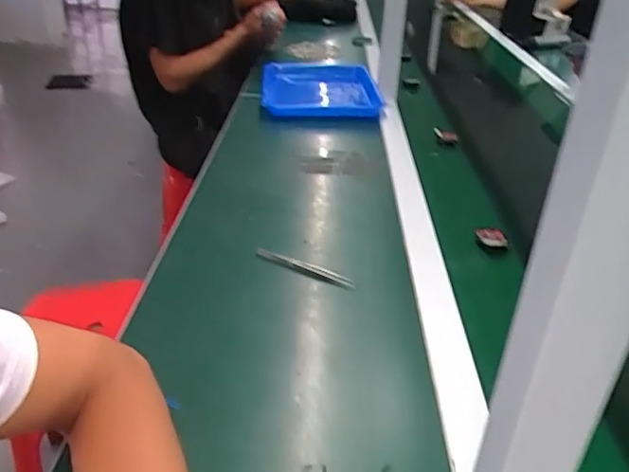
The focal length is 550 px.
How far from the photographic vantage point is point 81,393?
0.369 metres

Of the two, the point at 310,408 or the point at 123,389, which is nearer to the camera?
the point at 123,389

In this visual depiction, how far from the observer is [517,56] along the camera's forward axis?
1.610 m

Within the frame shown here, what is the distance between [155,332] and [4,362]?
0.221 m

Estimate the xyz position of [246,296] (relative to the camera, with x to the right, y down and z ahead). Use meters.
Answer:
(-0.073, 0.065, 0.593)

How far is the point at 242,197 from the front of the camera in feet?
2.634

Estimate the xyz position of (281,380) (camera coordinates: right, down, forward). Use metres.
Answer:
(-0.028, 0.126, 0.482)

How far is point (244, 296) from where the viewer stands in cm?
59.3

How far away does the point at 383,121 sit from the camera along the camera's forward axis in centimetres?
101.6

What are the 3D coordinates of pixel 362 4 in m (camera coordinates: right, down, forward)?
(0.161, -0.779, 1.859)

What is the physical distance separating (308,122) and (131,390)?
2.365 feet

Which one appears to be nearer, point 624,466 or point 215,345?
point 215,345

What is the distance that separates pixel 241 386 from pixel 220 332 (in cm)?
7.8

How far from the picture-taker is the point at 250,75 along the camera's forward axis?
1357mm

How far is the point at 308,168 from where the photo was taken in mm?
897

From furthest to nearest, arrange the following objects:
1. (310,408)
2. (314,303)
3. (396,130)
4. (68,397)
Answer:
(396,130) → (314,303) → (310,408) → (68,397)

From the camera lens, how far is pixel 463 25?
2113mm

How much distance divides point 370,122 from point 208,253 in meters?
0.475

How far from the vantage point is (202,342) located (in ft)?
1.710

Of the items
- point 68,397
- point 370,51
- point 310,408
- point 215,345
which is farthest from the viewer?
point 370,51

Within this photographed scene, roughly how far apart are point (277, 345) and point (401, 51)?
1.073 metres

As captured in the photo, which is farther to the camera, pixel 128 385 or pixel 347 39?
pixel 347 39

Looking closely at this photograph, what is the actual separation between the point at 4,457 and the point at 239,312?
89.8cm
